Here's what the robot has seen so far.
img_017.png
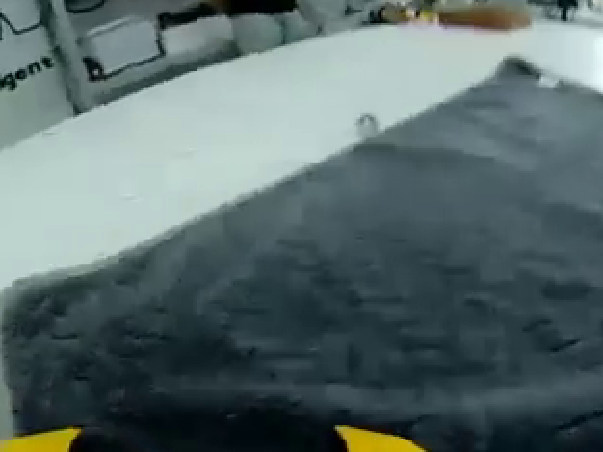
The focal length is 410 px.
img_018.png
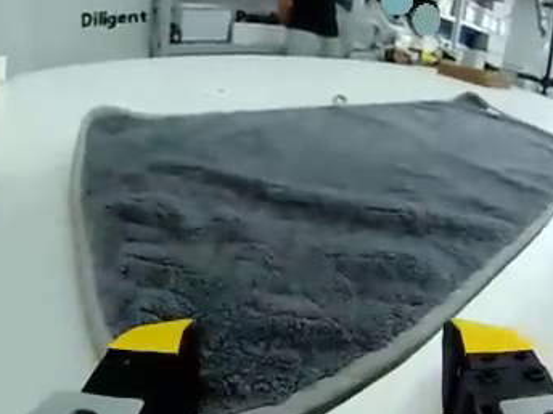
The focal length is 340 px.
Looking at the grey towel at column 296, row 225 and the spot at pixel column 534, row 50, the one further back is the spot at pixel column 534, row 50.
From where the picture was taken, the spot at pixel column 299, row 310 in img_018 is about 14.3 cm away.
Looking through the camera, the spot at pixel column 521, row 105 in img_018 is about 84.3 cm away.
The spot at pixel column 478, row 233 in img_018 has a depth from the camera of 19.3 cm.
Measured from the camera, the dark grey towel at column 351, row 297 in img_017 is 19.3 cm away.
